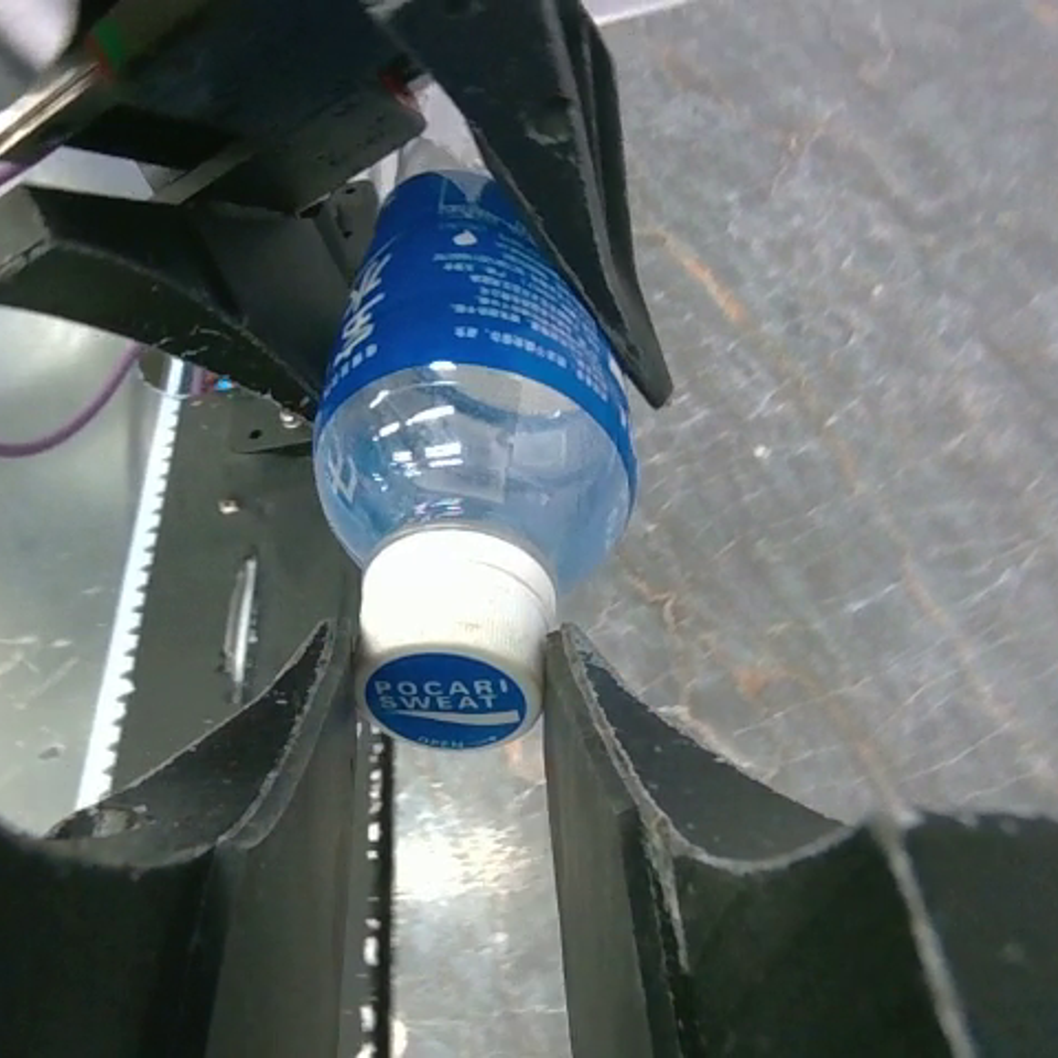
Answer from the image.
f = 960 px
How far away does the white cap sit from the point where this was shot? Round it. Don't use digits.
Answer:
fourteen centimetres
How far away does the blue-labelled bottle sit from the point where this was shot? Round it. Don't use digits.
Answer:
fifteen centimetres
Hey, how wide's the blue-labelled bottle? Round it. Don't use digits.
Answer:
six centimetres
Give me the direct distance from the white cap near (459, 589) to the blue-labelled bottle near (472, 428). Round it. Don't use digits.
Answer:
three centimetres
